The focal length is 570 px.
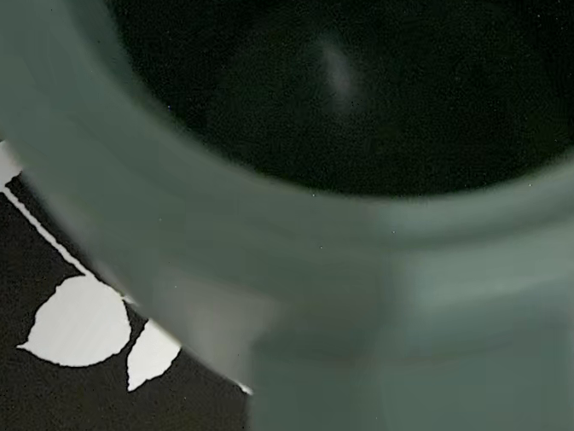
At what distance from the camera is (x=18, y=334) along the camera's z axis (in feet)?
1.838

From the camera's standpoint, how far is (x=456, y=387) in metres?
0.047

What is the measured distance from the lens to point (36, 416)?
535mm

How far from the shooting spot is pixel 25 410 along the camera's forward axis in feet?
1.755

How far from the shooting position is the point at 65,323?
571mm

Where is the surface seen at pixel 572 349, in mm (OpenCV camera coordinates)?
(24, 11, 46)

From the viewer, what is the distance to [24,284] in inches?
22.85

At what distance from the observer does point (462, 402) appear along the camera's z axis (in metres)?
0.047

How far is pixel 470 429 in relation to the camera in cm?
4.7

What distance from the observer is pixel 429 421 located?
0.048 metres
